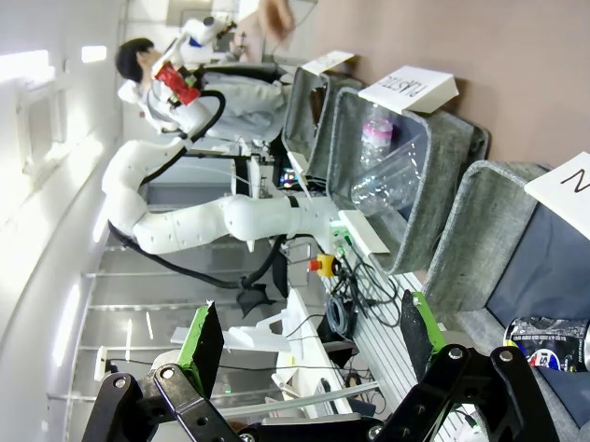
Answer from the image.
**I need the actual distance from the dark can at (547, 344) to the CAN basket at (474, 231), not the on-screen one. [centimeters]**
15.4 cm

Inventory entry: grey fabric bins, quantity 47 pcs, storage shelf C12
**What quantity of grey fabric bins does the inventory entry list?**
The entry lists 47 pcs of grey fabric bins.

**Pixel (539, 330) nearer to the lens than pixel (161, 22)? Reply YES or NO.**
YES

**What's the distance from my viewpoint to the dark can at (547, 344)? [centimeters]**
25.3 cm

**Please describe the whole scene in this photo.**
The view is turned on its side and shows a bright indoor workspace with a white robot arm, cables and a person in the background. Several grey fabric bins with white label cards stand in a row next to a brownish surface, and some hold items such as clear plastic and a can. Black gripper fingers with green pads reach in from the edge of the picture.

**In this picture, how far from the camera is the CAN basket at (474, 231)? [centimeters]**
35.2 cm

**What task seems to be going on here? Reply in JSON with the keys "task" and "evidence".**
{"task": "sorting recyclable items into bins", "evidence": "labelled grey bins with different kinds of items inside, near a robot arm"}

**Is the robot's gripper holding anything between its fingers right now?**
No, it's empty.

